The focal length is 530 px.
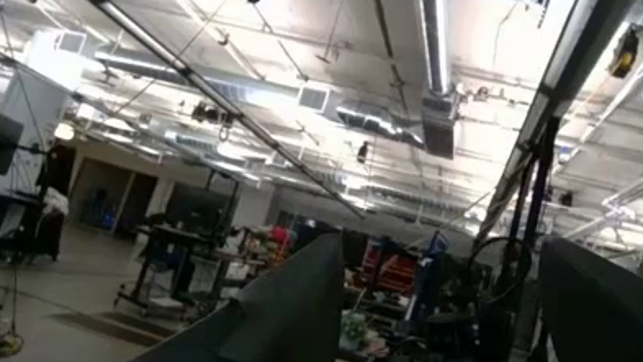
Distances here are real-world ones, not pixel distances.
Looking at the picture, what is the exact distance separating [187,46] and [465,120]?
8.450 ft

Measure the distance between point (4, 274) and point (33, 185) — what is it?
2.745 feet

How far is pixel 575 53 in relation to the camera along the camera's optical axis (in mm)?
2013

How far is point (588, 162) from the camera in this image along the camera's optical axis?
4453 mm

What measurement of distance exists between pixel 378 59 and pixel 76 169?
3.131 metres

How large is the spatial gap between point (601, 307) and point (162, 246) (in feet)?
17.489

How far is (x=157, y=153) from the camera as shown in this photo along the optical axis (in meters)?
5.410

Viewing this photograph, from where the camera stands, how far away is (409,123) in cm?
490.6

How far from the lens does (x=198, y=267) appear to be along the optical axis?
16.771 ft

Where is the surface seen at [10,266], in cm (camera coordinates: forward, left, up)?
(491.6, 258.6, -71.5)

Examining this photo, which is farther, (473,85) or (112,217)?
(112,217)

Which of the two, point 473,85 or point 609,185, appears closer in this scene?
point 473,85

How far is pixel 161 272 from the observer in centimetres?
511.6

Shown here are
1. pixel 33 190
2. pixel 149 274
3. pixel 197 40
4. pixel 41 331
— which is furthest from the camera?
pixel 149 274

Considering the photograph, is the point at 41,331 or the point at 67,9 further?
the point at 67,9

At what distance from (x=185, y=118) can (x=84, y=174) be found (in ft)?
3.585

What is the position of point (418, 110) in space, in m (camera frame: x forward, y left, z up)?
(4.823, -0.897, 0.650)

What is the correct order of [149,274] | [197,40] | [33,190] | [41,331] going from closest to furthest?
[41,331] < [33,190] < [197,40] < [149,274]

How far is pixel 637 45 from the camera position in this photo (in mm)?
2854

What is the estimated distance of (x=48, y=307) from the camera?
168.24 inches

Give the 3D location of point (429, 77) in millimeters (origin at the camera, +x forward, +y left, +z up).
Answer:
(3771, -787, 749)

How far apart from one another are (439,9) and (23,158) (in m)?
3.314

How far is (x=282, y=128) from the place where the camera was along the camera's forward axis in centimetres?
530.9
